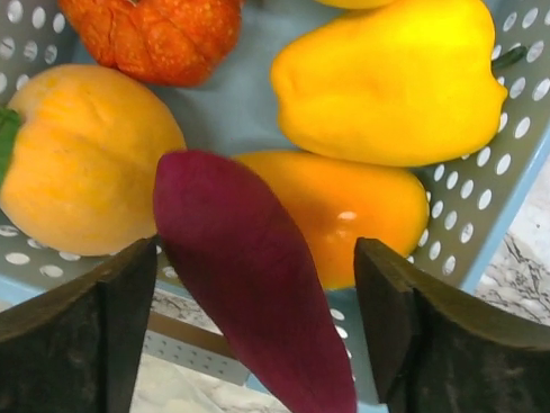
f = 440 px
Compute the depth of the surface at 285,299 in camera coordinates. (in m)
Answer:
around 0.132 metres
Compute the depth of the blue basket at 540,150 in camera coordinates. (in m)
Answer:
around 0.151 metres
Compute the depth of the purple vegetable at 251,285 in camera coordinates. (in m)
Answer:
around 0.131 metres
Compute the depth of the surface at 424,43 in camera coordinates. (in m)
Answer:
around 0.154 metres
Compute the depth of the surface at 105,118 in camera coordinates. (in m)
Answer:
around 0.164 metres
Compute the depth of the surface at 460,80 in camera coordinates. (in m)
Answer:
around 0.156 metres
